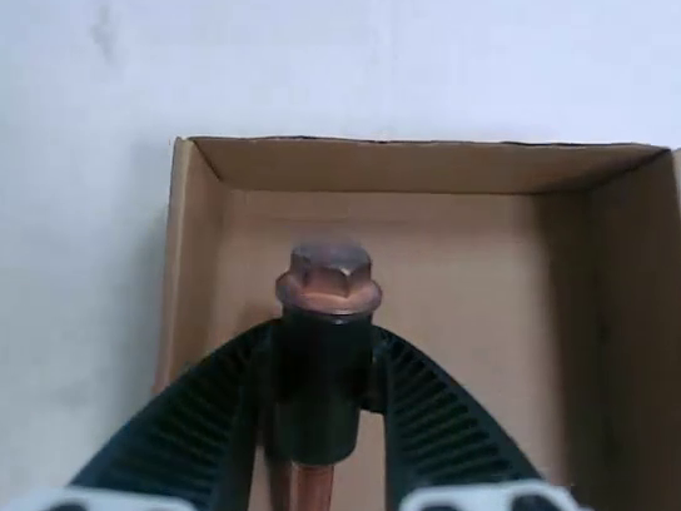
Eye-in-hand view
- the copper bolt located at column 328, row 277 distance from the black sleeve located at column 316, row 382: 23 millimetres
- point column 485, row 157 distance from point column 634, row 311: 70 millimetres
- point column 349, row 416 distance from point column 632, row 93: 180 millimetres
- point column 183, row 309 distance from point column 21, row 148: 89 millimetres
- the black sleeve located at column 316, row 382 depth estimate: 118 millimetres
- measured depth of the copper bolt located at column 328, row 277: 113 millimetres
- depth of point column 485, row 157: 171 millimetres
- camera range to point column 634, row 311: 181 millimetres
